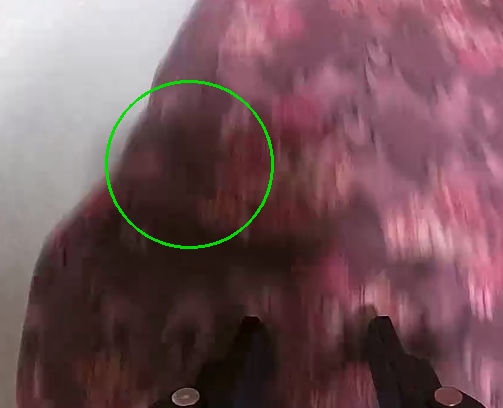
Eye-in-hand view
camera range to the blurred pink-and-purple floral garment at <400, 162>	0.16 m.
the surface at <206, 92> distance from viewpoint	0.19 m.
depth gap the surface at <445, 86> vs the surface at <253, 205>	0.04 m.
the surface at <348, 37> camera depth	0.21 m.
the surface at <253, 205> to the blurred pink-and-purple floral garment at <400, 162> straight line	0.07 m.
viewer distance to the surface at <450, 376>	0.12 m.
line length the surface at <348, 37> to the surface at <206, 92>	0.10 m.
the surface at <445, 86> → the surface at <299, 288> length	0.15 m.
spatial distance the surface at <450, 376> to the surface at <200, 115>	0.16 m.
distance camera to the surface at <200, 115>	0.18 m.
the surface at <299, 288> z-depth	0.14 m.
